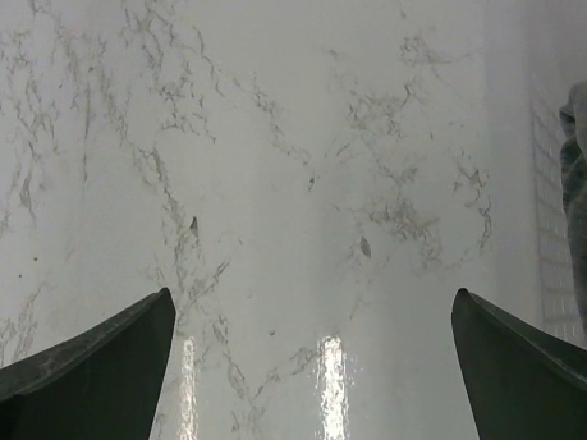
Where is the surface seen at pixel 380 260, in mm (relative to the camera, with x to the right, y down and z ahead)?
(51, 24, 290)

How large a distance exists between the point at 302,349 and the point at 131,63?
0.269m

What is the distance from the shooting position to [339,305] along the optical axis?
0.977 ft

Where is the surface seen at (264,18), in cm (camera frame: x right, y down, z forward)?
(-2.0, -14.2, 35.7)

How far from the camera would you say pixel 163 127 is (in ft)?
1.262

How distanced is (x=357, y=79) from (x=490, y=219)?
0.121m

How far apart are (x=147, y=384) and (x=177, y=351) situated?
0.747 ft

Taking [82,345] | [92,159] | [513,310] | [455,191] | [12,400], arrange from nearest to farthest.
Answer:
[12,400], [82,345], [513,310], [455,191], [92,159]

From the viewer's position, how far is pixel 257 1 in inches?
14.24

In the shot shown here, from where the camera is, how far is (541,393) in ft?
0.292

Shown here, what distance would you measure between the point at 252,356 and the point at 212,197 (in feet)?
0.368

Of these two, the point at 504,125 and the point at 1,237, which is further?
the point at 1,237

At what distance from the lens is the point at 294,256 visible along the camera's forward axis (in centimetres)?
31.6

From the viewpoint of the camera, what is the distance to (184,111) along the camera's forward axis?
0.377 m

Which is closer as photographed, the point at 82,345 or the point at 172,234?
the point at 82,345

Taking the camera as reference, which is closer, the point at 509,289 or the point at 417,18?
the point at 509,289

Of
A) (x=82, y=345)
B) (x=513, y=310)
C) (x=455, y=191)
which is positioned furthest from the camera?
(x=455, y=191)

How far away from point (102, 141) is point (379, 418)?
0.300m

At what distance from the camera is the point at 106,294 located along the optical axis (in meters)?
0.384

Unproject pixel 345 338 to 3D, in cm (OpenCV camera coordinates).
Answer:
(3.1, 7.0, 29.2)

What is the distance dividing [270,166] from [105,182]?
5.91 inches

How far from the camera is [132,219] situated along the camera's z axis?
384 mm

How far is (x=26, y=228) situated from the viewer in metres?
0.439
